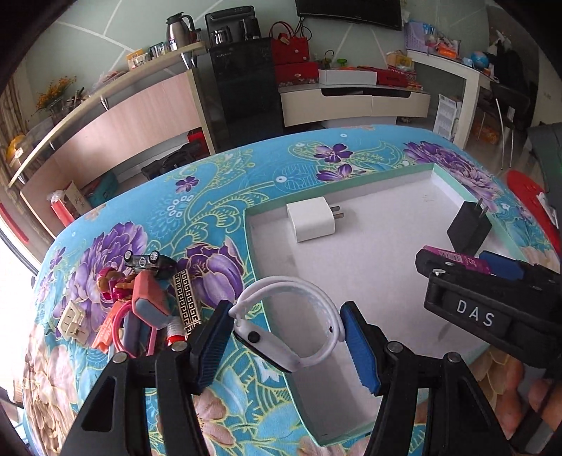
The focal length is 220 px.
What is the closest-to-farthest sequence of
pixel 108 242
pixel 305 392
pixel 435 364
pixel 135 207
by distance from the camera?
pixel 435 364 → pixel 305 392 → pixel 108 242 → pixel 135 207

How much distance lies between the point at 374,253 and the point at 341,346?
99 millimetres

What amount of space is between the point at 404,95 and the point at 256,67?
44.45 inches

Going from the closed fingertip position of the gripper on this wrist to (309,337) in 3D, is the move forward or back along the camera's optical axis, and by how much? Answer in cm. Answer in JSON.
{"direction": "forward", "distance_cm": 3.4}

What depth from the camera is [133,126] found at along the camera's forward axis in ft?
3.080

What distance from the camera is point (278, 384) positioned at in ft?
0.472

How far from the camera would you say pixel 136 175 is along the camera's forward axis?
4.318ft

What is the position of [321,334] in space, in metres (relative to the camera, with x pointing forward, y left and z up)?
(0.165, -0.030, -0.072)

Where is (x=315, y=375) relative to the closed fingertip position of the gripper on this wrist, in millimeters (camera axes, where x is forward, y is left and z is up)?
(14, -24, -64)

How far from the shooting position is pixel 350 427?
114mm

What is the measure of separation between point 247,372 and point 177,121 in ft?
4.628

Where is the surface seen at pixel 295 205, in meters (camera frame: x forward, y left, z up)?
(0.225, -0.011, 0.044)

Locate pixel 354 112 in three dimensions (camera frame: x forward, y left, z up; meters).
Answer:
(1.195, -0.466, 0.909)

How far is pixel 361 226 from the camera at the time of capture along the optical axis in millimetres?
230

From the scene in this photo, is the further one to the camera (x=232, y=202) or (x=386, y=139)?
(x=386, y=139)

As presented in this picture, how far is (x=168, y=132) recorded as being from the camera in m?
1.083

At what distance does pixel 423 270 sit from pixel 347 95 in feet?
4.617

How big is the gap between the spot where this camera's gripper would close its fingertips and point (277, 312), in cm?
5.6

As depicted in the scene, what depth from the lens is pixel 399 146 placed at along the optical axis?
332mm

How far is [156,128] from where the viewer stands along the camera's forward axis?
1026mm

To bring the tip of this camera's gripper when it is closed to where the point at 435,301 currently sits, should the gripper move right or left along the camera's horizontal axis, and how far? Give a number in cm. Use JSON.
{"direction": "right", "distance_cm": 7.6}

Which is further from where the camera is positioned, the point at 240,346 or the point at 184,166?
the point at 184,166

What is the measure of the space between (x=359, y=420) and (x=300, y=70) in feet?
5.142

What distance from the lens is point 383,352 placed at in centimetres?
7.1

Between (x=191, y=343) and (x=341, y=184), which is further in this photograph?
(x=341, y=184)

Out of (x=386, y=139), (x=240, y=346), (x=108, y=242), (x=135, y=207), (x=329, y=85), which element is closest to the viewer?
(x=240, y=346)

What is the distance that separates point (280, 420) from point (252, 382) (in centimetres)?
3.9
